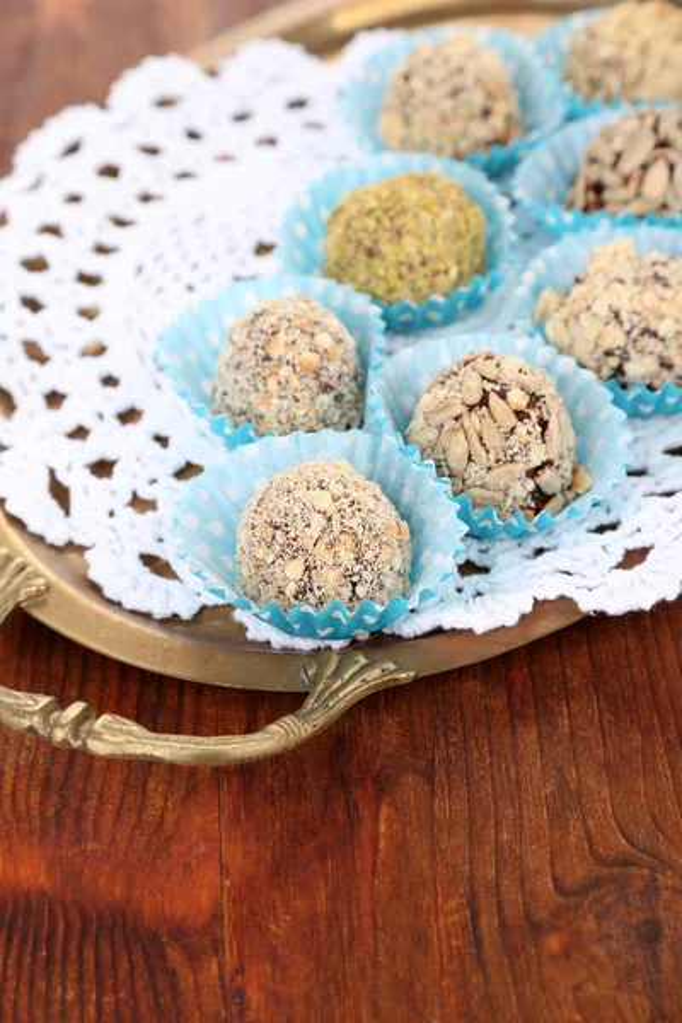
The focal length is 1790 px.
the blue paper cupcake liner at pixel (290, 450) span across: 54 millimeters
